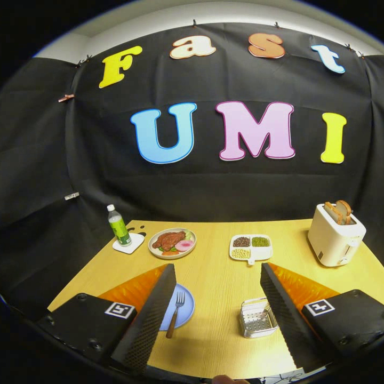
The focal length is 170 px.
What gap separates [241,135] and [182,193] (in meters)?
0.407

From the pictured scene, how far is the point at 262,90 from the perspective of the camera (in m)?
0.574

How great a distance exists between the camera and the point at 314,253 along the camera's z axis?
47.0 centimetres

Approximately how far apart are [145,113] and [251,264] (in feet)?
2.729

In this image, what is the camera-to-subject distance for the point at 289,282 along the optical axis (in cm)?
9.1

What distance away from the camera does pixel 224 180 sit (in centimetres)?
76.4

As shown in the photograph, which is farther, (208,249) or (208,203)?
(208,203)

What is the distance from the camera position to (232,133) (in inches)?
26.60

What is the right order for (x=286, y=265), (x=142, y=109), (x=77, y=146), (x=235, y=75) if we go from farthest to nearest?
(x=77, y=146)
(x=142, y=109)
(x=235, y=75)
(x=286, y=265)

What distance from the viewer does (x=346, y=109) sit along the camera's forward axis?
0.486 meters

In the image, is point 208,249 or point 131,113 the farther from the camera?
point 131,113

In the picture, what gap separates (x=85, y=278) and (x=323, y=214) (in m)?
0.891

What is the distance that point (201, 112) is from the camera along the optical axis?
67.3 centimetres

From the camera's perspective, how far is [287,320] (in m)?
0.060

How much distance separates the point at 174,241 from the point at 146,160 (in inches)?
17.45

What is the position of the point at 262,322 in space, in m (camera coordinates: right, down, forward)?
(0.140, 0.332, 0.254)

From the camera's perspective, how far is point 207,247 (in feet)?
2.155

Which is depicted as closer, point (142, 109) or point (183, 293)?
point (183, 293)

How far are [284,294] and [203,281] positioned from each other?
45.6 cm

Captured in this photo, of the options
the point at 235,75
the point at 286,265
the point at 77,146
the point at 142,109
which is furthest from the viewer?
the point at 77,146

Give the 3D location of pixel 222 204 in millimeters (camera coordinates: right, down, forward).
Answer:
(143, 68, 812)

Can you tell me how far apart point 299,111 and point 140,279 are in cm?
81.9

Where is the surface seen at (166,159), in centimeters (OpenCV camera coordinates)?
(-12.1, -16.8, 78.3)
